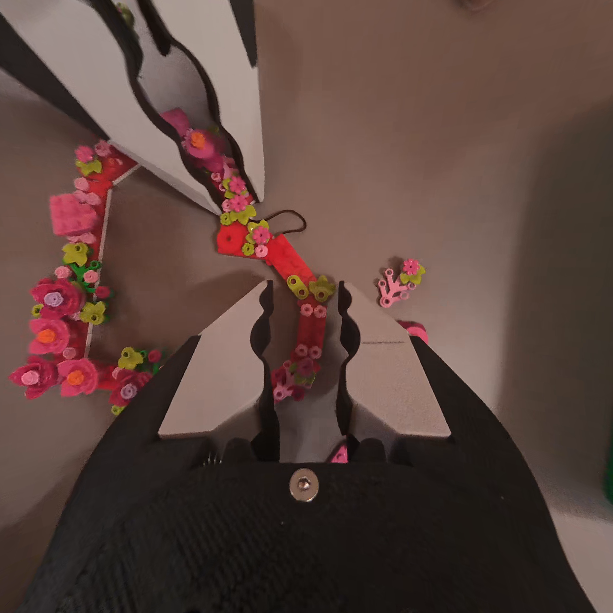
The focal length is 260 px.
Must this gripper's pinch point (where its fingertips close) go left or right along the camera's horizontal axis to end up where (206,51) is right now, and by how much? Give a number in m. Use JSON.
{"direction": "left", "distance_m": 0.038}

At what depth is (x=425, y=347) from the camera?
0.089 m

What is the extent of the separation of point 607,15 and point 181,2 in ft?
0.812

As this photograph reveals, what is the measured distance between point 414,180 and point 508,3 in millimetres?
122

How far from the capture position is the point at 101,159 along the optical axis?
0.520ft

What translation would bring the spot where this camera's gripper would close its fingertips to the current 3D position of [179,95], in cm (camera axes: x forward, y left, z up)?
(1.3, 8.2, 12.3)

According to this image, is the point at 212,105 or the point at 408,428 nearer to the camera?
the point at 408,428

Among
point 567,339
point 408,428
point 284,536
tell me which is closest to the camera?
point 284,536

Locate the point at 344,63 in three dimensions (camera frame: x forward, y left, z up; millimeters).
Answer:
(163, -24, 154)

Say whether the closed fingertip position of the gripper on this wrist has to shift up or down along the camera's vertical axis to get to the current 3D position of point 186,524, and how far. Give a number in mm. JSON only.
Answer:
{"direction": "down", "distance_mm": 52}

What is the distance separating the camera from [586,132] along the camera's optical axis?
0.517ft

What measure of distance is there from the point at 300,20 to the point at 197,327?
20.7 cm

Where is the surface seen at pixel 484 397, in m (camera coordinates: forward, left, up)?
(0.161, -0.111, -0.057)

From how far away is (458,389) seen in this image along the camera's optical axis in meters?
0.074

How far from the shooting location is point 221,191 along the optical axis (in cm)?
15.2

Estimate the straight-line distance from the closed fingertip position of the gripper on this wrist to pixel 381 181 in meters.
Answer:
0.081

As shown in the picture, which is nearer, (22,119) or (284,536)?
(284,536)

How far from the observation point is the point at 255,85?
0.113 meters

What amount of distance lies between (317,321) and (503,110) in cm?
17.4

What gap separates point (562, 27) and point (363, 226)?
0.560 ft

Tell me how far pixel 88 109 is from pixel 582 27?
276 mm

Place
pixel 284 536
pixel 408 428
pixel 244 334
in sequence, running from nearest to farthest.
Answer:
pixel 284 536, pixel 408 428, pixel 244 334

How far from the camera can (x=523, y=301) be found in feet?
0.523

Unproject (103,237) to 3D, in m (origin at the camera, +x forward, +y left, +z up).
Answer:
(0.169, 0.133, 0.046)

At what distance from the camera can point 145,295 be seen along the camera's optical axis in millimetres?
168

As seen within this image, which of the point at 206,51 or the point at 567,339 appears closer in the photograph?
the point at 206,51

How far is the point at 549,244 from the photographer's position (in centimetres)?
15.9
